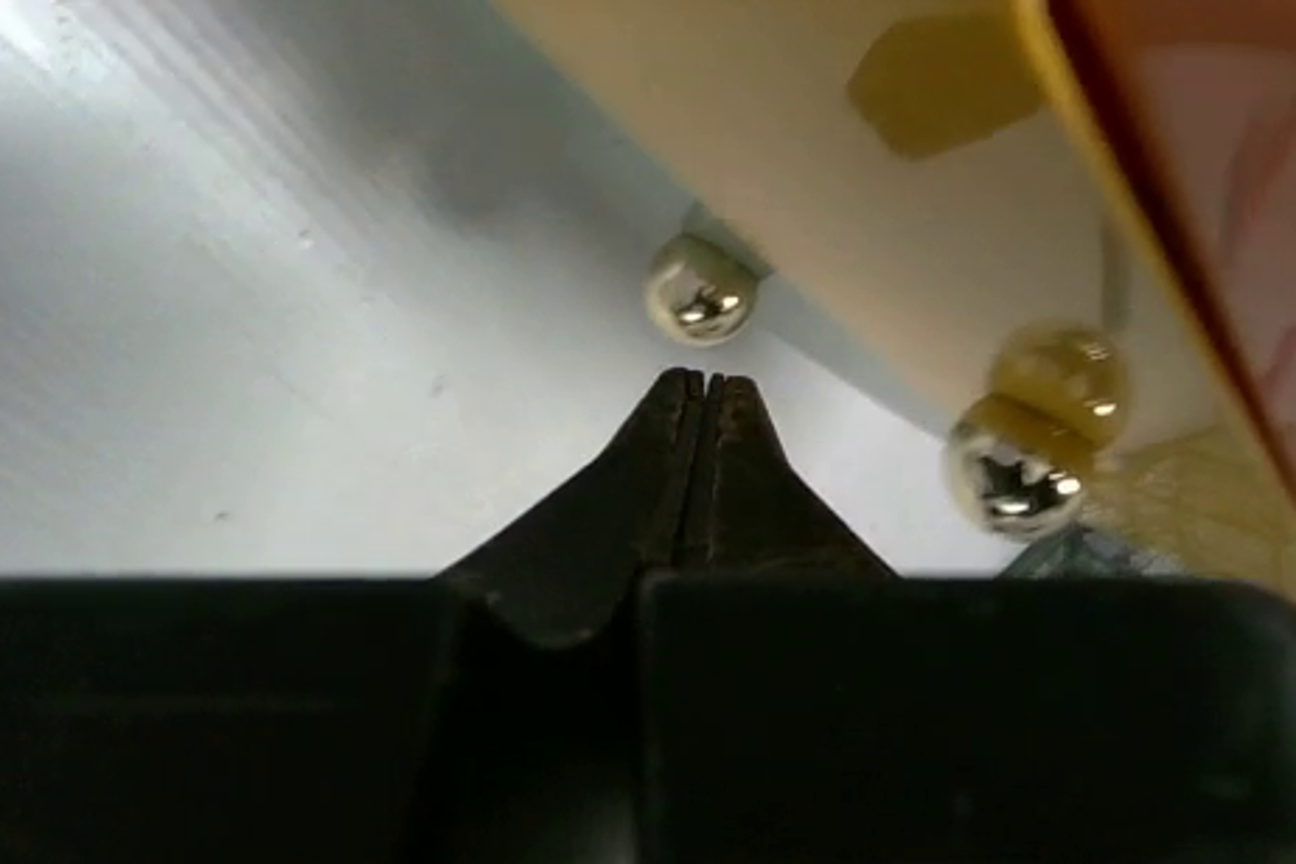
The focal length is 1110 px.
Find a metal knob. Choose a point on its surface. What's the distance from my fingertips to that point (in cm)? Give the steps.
Where the fingertips would meet: at (707, 398), depth ≈ 14.9 cm
Metal knob: at (697, 290), depth ≈ 21.6 cm
Forward = object depth - fingertip depth = 21.6 - 14.9 = 6.7 cm
Right of the fingertips ≈ -0.5 cm
Down from the fingertips ≈ -1.4 cm
Straight-line distance = sqrt(forward^2 + right^2 + down^2) = sqrt(6.7^2 + (-0.5)^2 + (-1.4)^2) = 6.9 cm
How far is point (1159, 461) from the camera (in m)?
0.16
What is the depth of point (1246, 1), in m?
0.07
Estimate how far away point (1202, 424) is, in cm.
13.4
